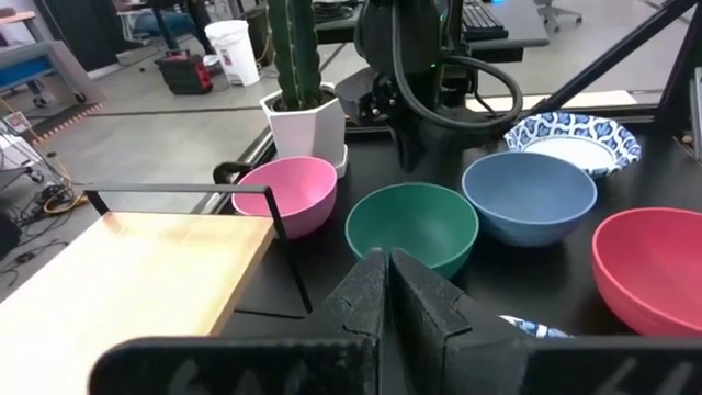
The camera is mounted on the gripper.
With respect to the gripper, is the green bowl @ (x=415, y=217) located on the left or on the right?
right
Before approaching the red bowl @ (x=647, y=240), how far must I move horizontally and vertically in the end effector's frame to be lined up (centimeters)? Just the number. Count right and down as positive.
[+30.1, +11.2]
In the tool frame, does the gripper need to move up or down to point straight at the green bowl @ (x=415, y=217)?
down
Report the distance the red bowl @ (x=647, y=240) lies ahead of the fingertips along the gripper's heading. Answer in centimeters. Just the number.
24.2
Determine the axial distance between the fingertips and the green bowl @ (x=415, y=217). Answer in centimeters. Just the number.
33.9
